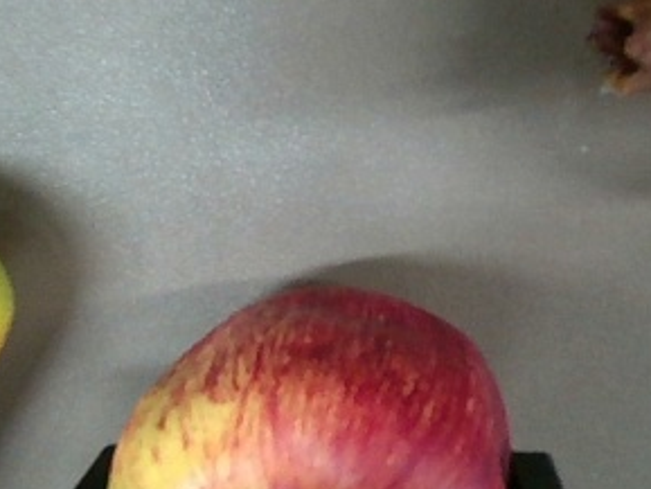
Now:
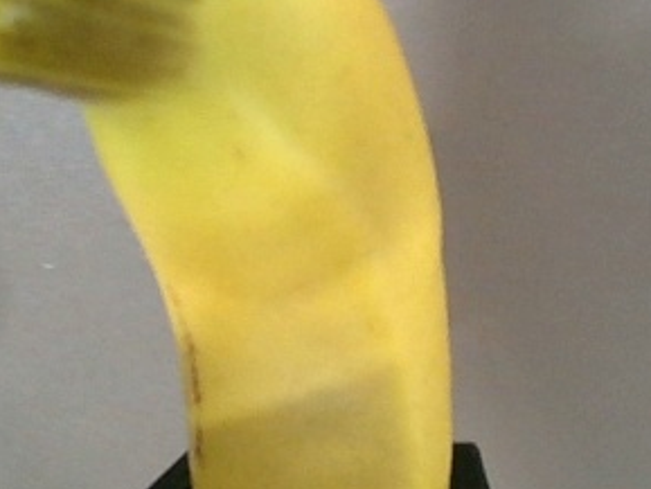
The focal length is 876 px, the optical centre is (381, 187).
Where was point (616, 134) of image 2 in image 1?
out of view
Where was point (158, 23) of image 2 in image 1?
out of view
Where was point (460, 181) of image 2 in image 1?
out of view
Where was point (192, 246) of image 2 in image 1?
out of view
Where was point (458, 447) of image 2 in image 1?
on the gripper
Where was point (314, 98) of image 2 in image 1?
out of view
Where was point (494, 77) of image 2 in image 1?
out of view
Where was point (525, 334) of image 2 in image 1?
out of view
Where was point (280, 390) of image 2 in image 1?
out of view
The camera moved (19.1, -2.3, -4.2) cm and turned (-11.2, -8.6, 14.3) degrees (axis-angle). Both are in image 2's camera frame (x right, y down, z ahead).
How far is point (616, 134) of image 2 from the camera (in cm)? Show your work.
Same point in image 1: out of view, so can't triangulate
Depth by eye ≈ 18.3 cm
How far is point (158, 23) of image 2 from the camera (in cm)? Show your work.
Same point in image 1: out of view, so can't triangulate
Depth by eye ≈ 9.1 cm
